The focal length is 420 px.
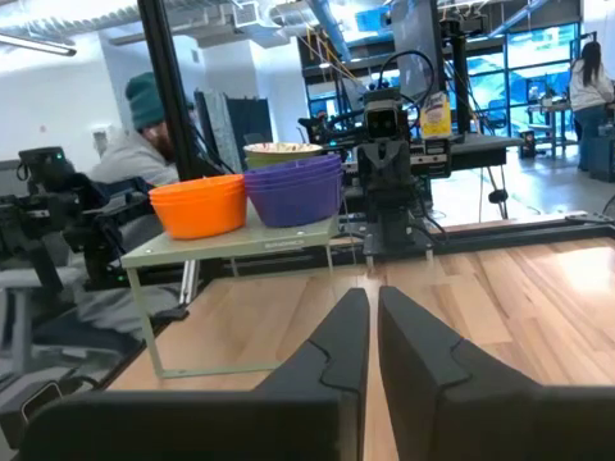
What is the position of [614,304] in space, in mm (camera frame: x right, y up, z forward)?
(377, -90, 483)

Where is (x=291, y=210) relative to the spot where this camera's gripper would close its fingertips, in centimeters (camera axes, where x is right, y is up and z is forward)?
(-3.5, 4.2, 36.6)

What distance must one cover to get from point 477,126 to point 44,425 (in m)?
1.676

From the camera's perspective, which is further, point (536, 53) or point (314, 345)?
point (536, 53)

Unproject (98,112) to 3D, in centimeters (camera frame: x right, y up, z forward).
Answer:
(-225.5, 128.1, 463.5)

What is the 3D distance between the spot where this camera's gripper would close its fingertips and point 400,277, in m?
0.596

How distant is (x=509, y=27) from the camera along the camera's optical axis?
438.6cm

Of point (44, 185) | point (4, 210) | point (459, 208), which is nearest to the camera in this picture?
point (4, 210)

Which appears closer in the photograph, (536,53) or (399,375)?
(399,375)

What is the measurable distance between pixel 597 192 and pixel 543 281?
373.4 cm

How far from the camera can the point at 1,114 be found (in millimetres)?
4362

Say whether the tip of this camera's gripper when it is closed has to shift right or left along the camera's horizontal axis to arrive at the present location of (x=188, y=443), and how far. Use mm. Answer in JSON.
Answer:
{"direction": "left", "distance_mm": 28}

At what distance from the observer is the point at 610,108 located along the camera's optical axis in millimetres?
4087

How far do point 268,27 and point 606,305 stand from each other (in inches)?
192.05

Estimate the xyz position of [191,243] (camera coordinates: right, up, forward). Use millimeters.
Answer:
(-132, -16, 486)

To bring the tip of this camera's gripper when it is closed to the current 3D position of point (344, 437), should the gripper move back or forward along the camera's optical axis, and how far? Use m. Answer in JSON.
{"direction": "back", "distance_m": 0.072}

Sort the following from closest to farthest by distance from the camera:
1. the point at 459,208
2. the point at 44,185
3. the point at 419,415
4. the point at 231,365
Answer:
the point at 419,415
the point at 231,365
the point at 44,185
the point at 459,208

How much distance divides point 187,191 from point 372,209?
383 millimetres

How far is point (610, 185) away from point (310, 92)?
10.371ft

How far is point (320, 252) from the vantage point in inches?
31.78

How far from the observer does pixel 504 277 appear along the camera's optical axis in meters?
0.614

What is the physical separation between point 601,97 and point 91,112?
5.399 m

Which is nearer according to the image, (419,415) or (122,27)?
(419,415)

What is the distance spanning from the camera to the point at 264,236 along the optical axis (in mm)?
462

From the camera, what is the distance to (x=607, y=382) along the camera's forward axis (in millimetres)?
360

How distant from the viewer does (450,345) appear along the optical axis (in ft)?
0.234

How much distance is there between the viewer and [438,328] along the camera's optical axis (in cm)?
7.8
